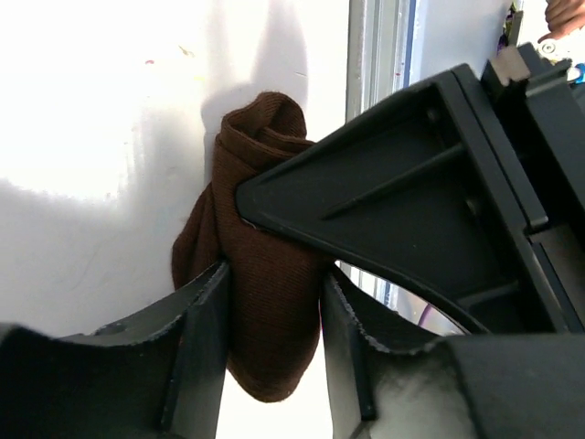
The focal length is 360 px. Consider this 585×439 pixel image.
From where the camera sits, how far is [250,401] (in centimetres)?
19.2

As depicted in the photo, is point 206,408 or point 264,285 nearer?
point 206,408

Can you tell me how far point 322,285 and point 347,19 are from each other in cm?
15.3

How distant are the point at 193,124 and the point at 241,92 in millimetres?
27

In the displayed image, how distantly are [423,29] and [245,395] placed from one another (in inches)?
10.95

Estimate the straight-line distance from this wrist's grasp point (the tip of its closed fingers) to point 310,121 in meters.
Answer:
0.079

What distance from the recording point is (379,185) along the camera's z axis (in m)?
0.108

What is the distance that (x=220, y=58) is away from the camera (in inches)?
5.13

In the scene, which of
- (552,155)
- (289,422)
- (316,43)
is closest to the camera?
(552,155)

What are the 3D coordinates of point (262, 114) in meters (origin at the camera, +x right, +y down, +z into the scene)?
(-0.011, -0.041, 0.138)

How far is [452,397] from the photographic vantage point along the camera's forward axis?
0.031 meters

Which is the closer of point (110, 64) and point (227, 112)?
point (110, 64)

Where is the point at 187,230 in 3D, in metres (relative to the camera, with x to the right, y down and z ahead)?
(-0.038, 0.003, 0.133)

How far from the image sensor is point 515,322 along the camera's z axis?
9.6 centimetres

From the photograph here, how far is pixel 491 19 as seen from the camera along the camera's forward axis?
0.425 m

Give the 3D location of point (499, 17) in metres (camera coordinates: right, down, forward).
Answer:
(0.268, -0.262, 0.455)

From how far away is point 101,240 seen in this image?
109 millimetres

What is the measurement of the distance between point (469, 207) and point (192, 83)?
9.9cm

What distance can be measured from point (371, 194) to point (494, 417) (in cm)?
8.4

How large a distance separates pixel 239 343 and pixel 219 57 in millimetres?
104

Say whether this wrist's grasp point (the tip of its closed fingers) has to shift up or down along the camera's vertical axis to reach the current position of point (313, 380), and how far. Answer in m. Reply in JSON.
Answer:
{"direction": "down", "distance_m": 0.093}

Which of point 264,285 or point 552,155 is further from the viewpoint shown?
point 264,285

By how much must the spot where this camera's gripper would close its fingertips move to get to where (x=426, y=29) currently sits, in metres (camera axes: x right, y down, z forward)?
(0.110, -0.166, 0.124)

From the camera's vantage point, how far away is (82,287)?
107mm

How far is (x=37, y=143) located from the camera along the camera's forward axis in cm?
9.0

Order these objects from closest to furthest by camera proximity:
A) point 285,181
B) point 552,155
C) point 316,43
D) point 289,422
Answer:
1. point 552,155
2. point 285,181
3. point 316,43
4. point 289,422

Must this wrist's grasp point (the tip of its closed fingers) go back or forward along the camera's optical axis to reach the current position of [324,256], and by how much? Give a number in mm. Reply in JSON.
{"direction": "back", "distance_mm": 22}
